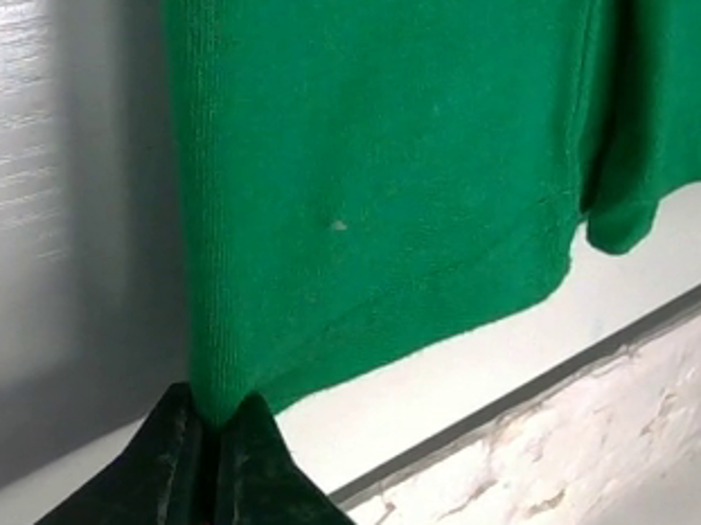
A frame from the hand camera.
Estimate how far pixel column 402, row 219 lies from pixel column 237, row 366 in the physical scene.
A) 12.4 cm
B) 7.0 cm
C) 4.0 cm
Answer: C)
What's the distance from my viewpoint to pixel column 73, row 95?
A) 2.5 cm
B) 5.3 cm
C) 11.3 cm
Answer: C)
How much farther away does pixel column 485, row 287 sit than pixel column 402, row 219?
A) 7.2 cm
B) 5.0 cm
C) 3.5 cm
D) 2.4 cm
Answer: D)
